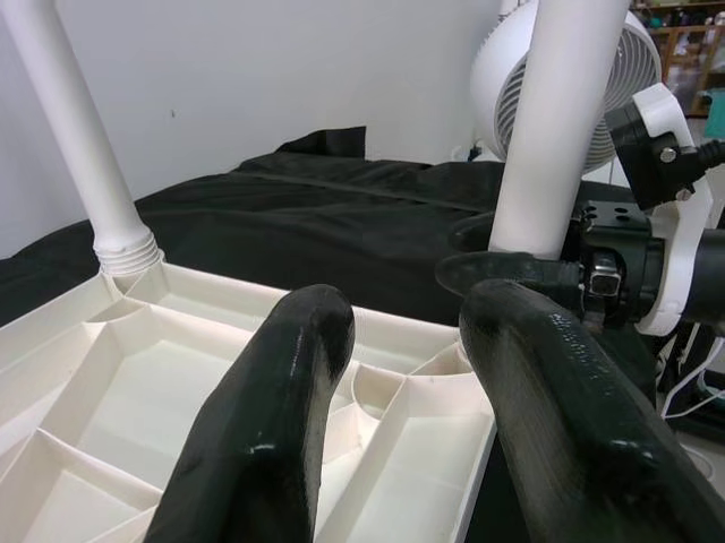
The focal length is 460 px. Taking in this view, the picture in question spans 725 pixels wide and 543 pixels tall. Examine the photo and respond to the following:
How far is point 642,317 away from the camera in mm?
231

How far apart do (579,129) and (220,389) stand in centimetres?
21.9

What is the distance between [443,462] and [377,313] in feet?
0.362

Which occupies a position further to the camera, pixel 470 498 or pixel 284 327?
pixel 470 498

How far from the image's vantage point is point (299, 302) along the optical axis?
8.5cm

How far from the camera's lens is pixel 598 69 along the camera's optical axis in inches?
8.35

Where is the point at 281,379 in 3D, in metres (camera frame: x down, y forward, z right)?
(0.015, 0.064, -0.012)

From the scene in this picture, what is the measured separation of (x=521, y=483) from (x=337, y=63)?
879 mm

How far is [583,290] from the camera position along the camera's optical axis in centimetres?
23.4

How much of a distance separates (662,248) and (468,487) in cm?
14.9

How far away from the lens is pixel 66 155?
1.135ft

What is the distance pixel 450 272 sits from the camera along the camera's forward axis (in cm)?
27.8

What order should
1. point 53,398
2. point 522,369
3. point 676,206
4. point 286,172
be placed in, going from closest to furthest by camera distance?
1. point 522,369
2. point 676,206
3. point 53,398
4. point 286,172

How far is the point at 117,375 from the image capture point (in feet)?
1.071

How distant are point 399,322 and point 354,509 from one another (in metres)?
0.123

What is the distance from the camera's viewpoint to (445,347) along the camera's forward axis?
0.965ft

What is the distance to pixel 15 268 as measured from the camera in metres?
0.479

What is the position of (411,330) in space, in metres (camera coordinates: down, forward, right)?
(0.041, 0.318, 0.030)

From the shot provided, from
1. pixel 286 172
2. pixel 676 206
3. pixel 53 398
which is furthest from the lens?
pixel 286 172

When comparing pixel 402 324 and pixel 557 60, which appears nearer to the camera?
pixel 557 60

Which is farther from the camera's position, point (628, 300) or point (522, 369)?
point (628, 300)

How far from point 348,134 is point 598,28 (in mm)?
694

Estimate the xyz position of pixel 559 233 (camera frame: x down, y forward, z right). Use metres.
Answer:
(-0.021, 0.246, 0.103)
